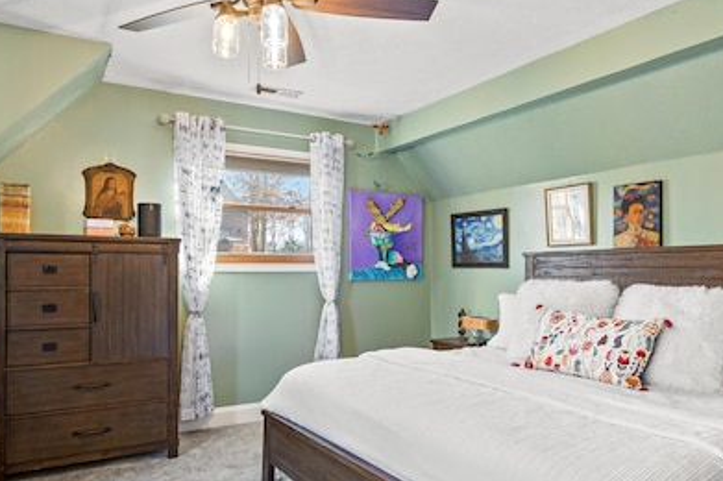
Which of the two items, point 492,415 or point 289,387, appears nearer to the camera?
point 492,415

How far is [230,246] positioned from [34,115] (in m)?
1.67

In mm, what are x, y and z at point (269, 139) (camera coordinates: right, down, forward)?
(-766, -813, 4634)

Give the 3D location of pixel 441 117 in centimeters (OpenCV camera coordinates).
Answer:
(60, -93, 443)

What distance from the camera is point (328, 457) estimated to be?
2.47m

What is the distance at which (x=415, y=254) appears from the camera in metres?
5.28

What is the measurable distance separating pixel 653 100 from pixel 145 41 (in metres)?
2.95

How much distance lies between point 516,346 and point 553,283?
0.53 meters

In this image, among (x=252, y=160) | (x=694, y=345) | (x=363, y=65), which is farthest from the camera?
(x=252, y=160)

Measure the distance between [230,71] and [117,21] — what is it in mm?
852

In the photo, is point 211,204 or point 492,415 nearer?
point 492,415

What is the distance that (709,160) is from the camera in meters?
3.38

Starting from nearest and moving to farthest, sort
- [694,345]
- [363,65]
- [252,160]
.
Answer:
1. [694,345]
2. [363,65]
3. [252,160]

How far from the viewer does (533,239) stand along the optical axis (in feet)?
14.4

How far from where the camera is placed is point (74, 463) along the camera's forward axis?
3.22 m

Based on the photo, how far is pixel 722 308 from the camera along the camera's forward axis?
103 inches

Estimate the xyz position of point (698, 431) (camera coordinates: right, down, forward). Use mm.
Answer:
(1039, 597, 1760)

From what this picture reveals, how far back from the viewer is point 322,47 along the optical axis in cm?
337

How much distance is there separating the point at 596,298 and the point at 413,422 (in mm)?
1693

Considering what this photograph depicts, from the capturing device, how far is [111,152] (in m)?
3.94

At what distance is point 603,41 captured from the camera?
326 centimetres

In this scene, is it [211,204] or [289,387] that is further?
[211,204]

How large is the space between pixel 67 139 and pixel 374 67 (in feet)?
6.98
